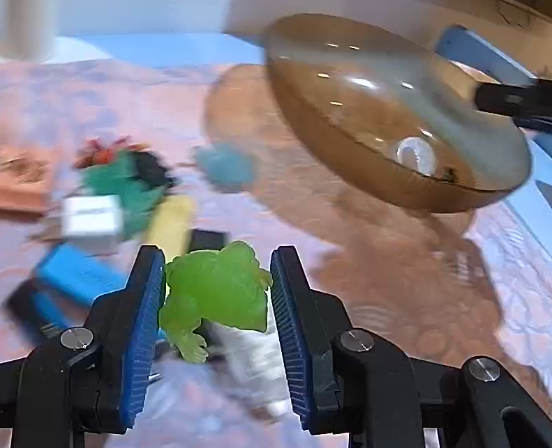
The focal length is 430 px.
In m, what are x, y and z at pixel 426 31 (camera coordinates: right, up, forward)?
(0.292, 0.342, 0.706)

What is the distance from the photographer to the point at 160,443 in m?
0.17

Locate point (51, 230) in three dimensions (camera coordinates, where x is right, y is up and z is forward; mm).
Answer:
(-130, -7, 227)

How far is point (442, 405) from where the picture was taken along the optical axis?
2.91 inches

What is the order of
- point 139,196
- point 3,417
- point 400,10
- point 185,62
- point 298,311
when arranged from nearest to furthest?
point 3,417, point 298,311, point 139,196, point 185,62, point 400,10

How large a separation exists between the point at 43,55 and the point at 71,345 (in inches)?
12.96

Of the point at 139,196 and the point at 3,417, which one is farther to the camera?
the point at 139,196

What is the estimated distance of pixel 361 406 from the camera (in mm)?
71

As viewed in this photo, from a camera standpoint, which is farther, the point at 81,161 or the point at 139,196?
the point at 81,161

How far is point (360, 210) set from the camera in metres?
0.32

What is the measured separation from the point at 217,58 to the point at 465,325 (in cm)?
36.3

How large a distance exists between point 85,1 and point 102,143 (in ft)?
0.73

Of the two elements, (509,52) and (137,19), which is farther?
(509,52)

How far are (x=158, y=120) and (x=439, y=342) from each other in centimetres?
26.3

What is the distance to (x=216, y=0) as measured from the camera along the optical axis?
457 mm

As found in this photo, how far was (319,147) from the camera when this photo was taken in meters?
0.28

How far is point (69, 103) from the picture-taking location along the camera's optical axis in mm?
280

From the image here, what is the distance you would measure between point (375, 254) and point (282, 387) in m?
0.12

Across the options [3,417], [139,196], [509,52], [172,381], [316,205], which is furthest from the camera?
[509,52]

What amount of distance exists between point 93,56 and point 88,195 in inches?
7.15

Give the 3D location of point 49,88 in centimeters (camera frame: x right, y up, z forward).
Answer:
(-17.2, 10.0, 28.1)

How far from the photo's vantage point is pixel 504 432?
6.0 centimetres

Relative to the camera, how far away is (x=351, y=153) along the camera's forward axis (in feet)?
0.87
